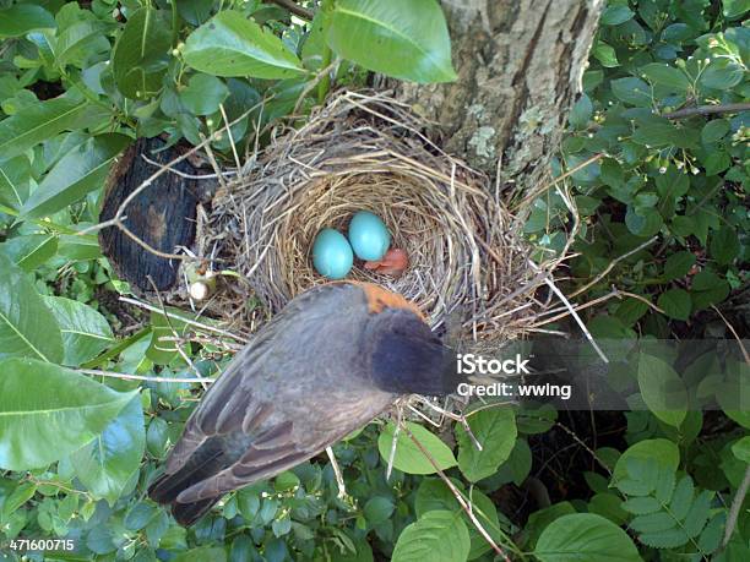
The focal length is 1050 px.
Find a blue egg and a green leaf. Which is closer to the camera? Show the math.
Blue egg: pixel (369, 236), depth ≈ 65.2 cm
Green leaf: pixel (239, 49), depth ≈ 45.7 cm
Depths: 45.7 < 65.2
Answer: green leaf
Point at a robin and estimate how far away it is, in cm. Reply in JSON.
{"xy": [303, 389], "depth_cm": 58.0}
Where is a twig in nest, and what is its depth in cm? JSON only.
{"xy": [148, 184], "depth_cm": 52.9}
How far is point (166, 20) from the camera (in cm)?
50.1
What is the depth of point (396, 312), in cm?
58.9
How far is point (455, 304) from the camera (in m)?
0.612
